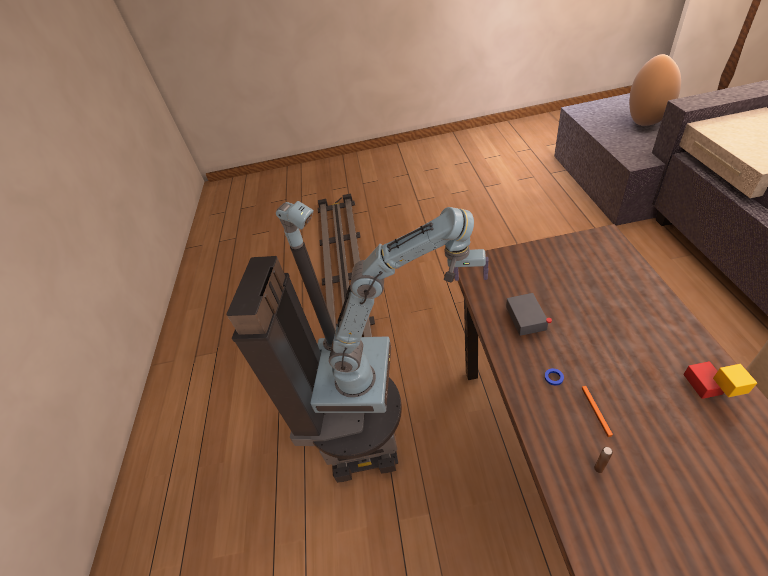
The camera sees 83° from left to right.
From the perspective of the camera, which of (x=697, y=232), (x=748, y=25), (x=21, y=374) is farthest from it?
(x=748, y=25)

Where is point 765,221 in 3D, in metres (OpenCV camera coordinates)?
(1.754, -0.306, 2.010)

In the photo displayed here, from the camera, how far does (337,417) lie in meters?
1.87

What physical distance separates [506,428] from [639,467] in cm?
94.8

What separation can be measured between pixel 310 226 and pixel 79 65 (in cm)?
164.9

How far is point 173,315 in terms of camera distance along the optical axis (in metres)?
2.86

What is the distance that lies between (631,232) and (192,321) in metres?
2.85

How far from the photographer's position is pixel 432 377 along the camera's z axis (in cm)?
224.6

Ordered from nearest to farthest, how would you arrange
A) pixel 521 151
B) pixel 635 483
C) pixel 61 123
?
pixel 635 483 < pixel 61 123 < pixel 521 151

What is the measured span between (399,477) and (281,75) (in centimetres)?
314.6

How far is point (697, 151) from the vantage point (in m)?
2.34

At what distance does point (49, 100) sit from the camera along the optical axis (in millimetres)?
2177

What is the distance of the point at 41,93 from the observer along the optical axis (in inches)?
83.85

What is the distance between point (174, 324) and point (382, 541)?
6.121 feet

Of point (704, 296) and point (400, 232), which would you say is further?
point (400, 232)

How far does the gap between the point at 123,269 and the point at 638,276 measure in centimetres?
257.4

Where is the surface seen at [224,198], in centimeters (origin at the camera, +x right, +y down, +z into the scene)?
(-138.8, -77.9, 380.5)

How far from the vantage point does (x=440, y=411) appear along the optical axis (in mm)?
2107

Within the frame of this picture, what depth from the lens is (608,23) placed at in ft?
11.83

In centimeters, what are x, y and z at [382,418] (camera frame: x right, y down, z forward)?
(-0.6, 55.2, 185.1)

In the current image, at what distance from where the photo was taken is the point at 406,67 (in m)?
3.62

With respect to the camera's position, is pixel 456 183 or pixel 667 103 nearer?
pixel 667 103

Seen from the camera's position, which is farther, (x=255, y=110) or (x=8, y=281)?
(x=255, y=110)
